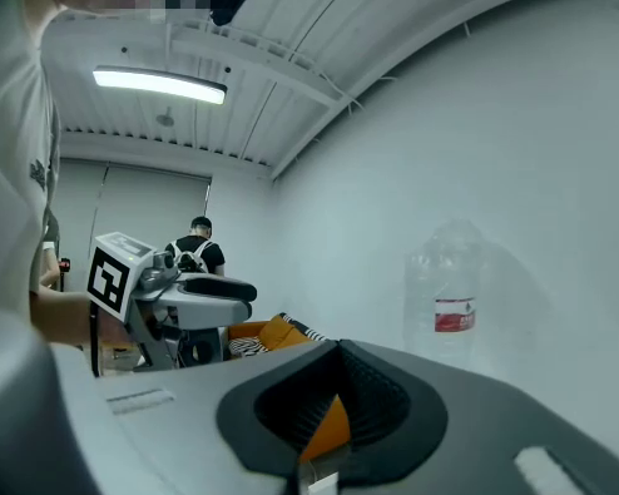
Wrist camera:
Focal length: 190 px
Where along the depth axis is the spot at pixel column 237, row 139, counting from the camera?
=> The camera is 225.8 centimetres from the spot at pixel column 237, row 139.
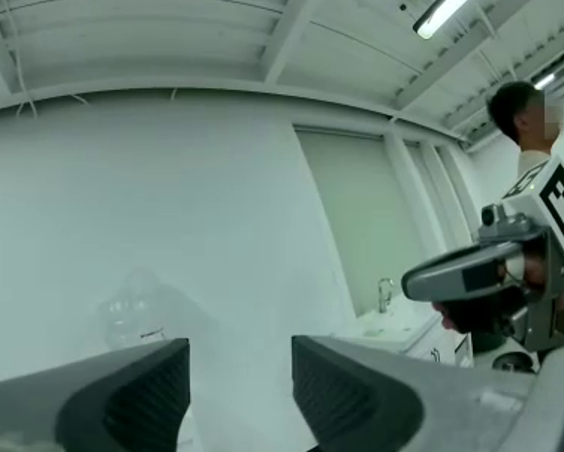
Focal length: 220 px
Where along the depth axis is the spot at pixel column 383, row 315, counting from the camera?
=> The camera is 147.1 centimetres from the spot at pixel column 383, row 315.
